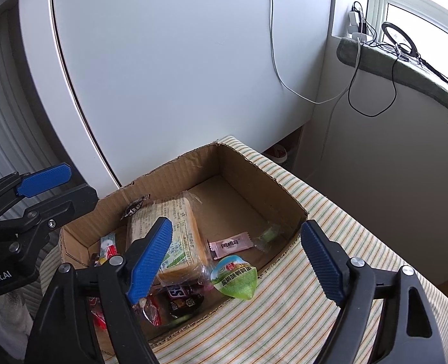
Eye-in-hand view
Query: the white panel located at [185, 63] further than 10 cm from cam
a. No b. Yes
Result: b
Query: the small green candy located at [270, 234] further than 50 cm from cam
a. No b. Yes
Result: a
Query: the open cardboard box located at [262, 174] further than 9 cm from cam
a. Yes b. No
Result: a
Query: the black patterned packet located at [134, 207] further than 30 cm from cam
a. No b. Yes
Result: a
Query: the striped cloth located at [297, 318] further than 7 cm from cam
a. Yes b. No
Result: a
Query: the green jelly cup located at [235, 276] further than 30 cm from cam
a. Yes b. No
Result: b
